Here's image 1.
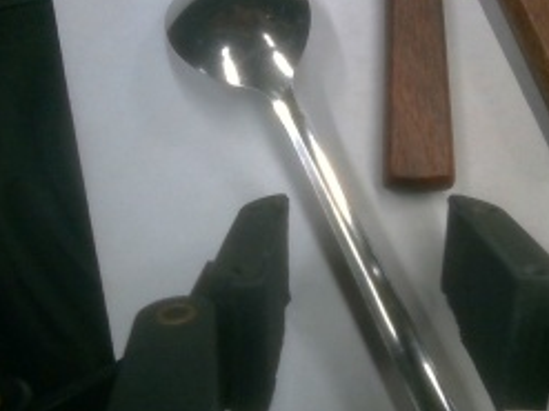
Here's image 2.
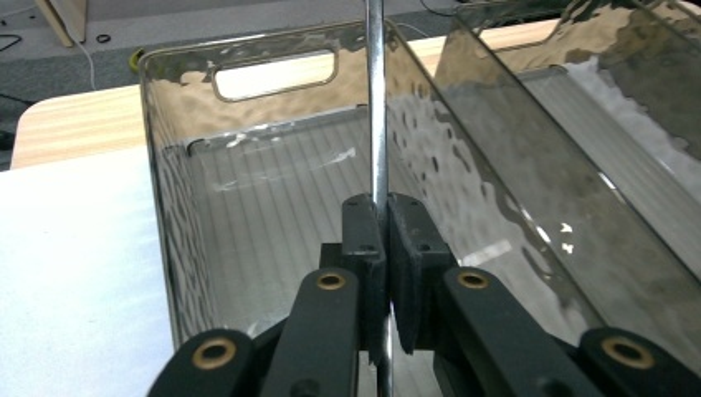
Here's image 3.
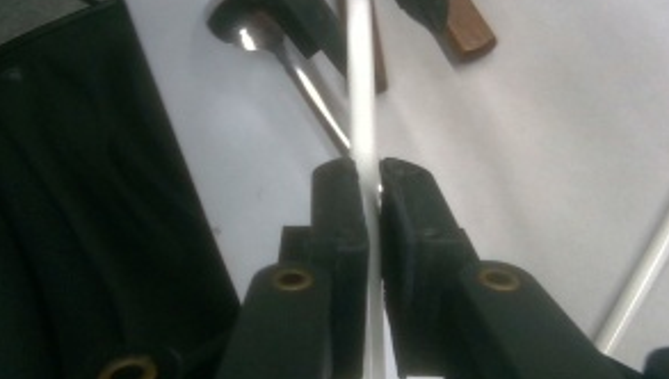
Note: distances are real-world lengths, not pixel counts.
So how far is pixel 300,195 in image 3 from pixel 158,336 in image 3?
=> Best guess: 0.107 meters.
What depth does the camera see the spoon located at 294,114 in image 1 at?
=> Around 0.125 meters.
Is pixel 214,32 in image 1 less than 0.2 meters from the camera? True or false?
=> true
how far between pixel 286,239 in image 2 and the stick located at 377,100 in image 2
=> They're about 0.137 meters apart.
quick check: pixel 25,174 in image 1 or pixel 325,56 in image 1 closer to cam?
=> Pixel 325,56 in image 1 is nearer.
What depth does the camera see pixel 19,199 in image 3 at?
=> About 0.258 meters.
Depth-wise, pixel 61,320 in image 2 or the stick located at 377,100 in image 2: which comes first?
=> Closer: the stick located at 377,100 in image 2
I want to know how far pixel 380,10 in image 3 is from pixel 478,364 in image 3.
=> It comes to 0.175 meters.
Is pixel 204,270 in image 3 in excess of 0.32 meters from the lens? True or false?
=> false
